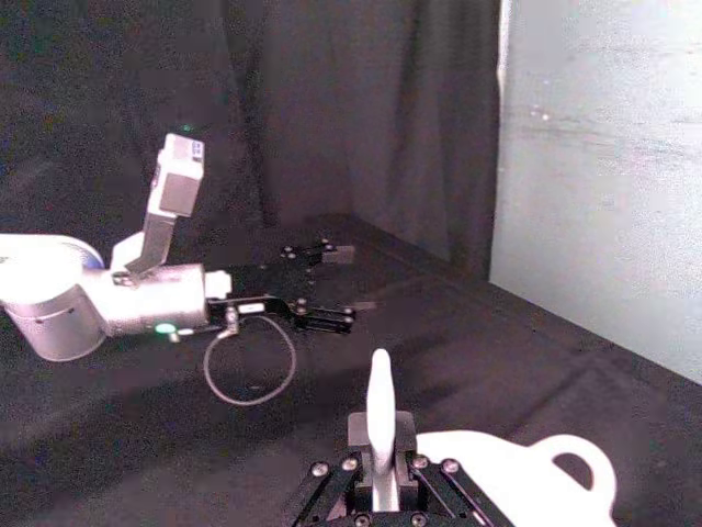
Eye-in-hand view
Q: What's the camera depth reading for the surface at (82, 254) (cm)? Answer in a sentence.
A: I'd estimate 36.3 cm.
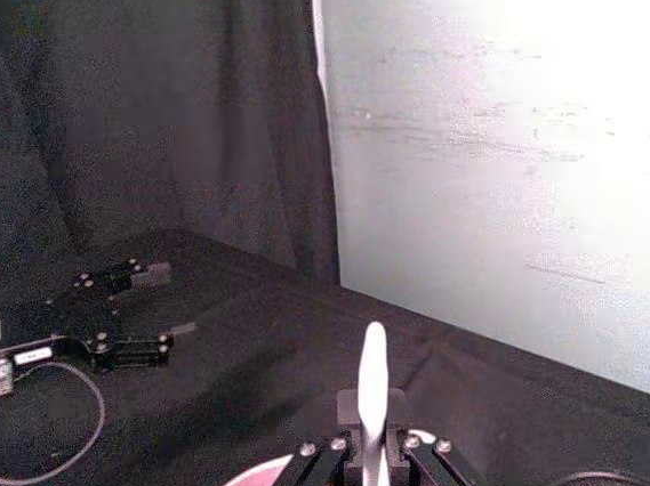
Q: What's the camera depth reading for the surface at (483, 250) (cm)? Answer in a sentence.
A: I'd estimate 78.3 cm.
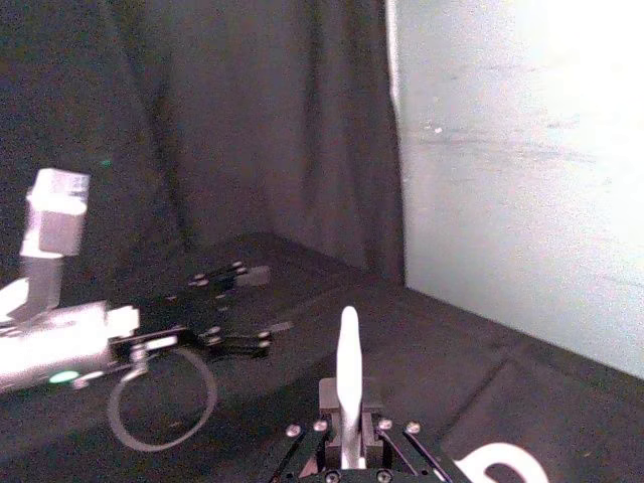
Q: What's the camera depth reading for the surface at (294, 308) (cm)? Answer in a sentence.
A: I'd estimate 57.1 cm.
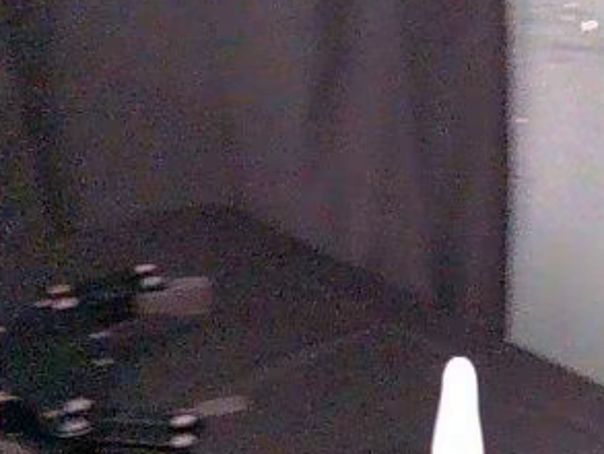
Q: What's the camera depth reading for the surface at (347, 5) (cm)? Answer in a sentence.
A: I'd estimate 83.3 cm.
